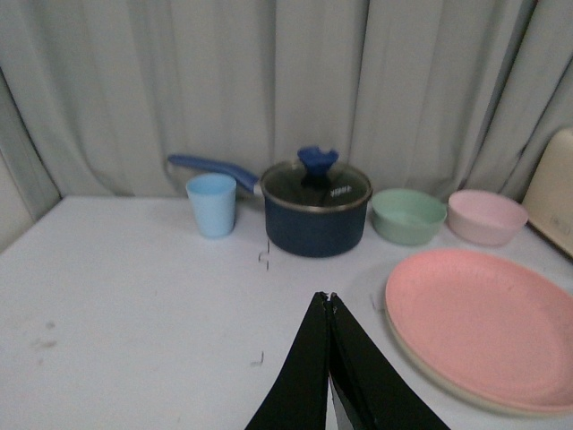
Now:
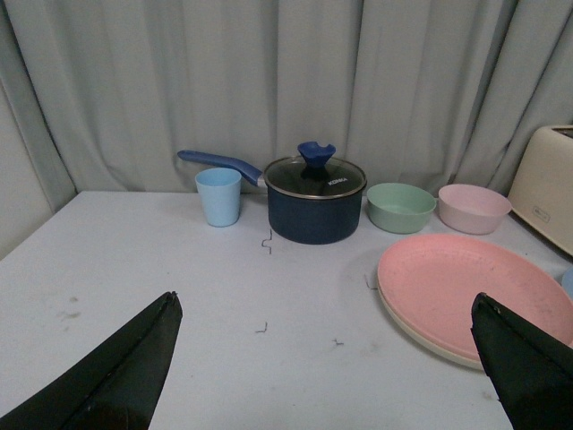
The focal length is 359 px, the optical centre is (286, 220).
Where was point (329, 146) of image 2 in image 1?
[332, 152]
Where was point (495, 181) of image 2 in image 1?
[509, 186]
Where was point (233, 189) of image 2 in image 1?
[227, 197]
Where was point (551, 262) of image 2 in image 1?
[571, 279]
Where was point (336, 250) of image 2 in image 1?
[338, 265]
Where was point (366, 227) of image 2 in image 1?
[371, 237]
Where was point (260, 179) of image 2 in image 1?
[257, 187]
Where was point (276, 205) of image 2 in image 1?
[274, 216]
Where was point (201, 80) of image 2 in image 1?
[192, 78]
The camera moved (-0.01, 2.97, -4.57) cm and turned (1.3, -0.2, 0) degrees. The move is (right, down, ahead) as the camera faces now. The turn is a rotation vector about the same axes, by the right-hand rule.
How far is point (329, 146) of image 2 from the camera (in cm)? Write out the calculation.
Match in image 1: (332, 152)
Lens distortion: small
Corrected for the turn = (332, 152) rotated by (-1.3, 0.2, 0) degrees = (333, 160)
Shift in y = 160 − 146 = 14 px
Pixels from centre = 160 − 220 = -60 px
Depth = (focal length × move down − pixels from centre × move ahead) / shift = (359 × 2.97 − (-60) × (-4.57)) / 14 = (1066.23 − 274.2) / 14 = 792.03 / 14 = 56.6 cm
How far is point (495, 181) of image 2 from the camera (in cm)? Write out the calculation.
Match in image 1: (509, 186)
Lens distortion: small
Corrected for the turn = (509, 186) rotated by (-1.3, 0.2, 0) degrees = (510, 194)
Shift in x = 510 − 495 = 15 px
Pixels from centre = 510 − 286 = 224 px
Depth = (focal length × move right − pixels from centre × move ahead) / shift = (359 × (-0.01) − 224 × (-4.57)) / 15 = (-3.59 − (-1023.68)) / 15 = 1020.09 / 15 = 68.0 cm
